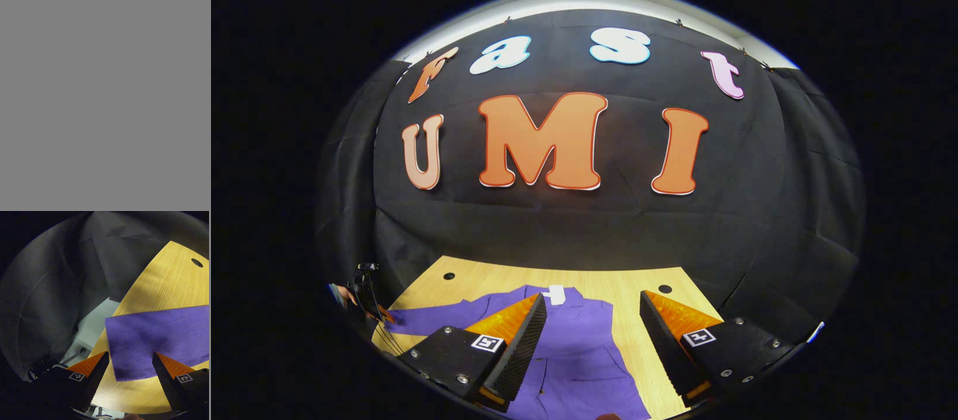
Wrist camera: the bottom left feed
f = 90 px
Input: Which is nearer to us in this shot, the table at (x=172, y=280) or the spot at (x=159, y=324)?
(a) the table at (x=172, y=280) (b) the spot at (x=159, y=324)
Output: (b)
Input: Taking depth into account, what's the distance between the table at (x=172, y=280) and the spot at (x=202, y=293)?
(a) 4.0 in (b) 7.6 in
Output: (a)
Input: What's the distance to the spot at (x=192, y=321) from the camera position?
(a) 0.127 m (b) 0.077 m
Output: (a)
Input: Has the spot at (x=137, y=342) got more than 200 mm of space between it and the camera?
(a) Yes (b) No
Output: (b)
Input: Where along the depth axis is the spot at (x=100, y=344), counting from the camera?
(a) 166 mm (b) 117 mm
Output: (a)
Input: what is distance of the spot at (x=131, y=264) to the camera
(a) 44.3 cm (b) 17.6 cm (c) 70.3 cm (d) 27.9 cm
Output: (a)
